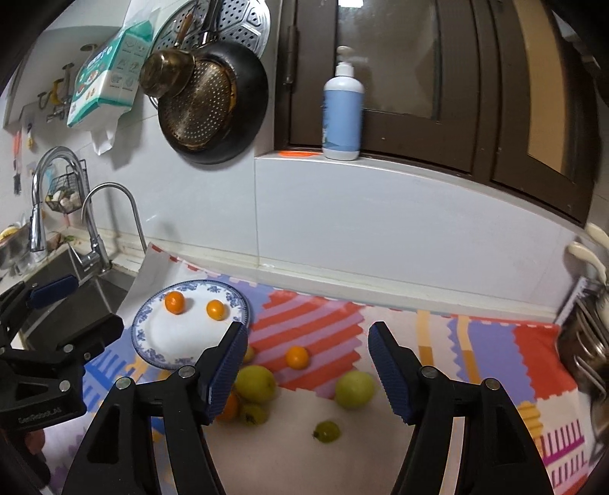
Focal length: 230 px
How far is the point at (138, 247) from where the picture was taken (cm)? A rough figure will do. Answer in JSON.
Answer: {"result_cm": 52}
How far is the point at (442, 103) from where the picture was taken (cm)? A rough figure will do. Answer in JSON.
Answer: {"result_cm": 28}
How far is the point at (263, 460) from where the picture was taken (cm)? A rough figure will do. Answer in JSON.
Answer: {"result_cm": 19}
